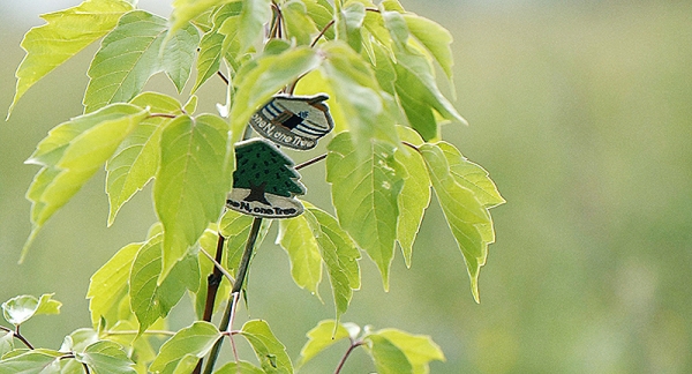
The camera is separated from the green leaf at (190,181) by 495 millimeters.
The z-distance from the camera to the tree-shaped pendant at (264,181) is 551 millimeters.
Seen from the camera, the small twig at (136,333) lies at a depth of 681 millimeters.
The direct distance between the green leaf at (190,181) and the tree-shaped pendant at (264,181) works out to 63 millimeters.
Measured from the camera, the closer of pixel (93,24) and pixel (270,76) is pixel (270,76).
